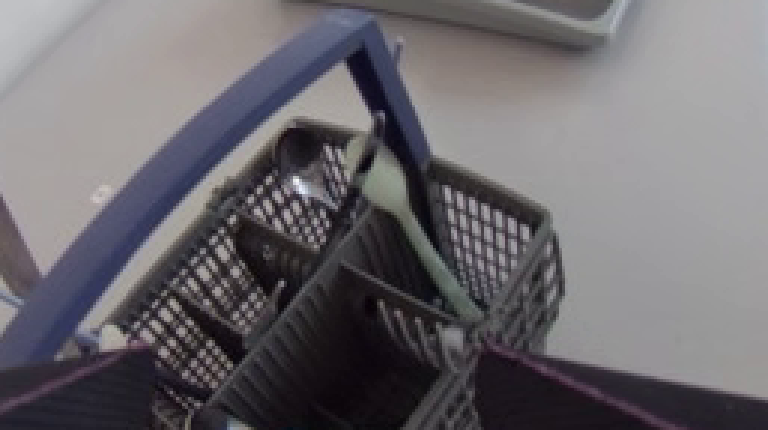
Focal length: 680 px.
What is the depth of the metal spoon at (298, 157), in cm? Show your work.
Physical span: about 3.9 cm
Endpoints: (290, 129), (311, 200)
Span in the image = sqrt((311 - 290)^2 + (200 - 129)^2) = 74 px
Distance from the camera = focal length * physical span / span in the image = 680 * 3.9 / 74 = 35.8 cm
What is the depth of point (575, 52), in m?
0.493
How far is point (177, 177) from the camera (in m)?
0.198
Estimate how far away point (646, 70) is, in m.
0.459
